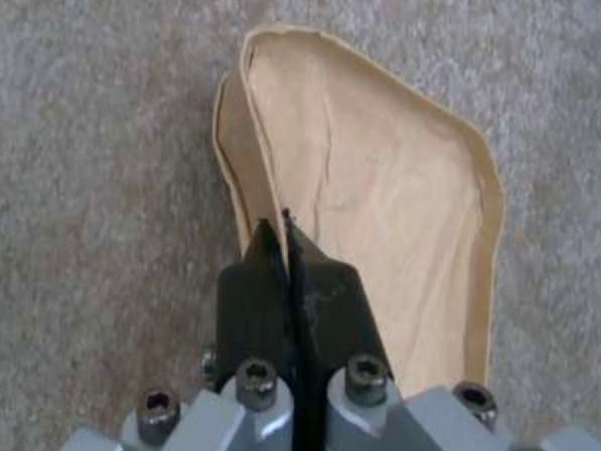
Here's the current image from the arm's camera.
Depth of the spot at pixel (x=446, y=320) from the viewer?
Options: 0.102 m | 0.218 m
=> 0.218 m
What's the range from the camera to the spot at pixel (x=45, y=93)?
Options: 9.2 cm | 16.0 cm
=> 16.0 cm
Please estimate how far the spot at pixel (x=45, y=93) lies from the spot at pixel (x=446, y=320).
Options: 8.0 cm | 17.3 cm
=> 17.3 cm
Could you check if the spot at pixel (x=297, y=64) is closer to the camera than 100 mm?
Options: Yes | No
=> No
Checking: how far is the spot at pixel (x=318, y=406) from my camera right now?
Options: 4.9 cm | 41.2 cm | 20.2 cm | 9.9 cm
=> 9.9 cm
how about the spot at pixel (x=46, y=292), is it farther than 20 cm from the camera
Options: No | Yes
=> No
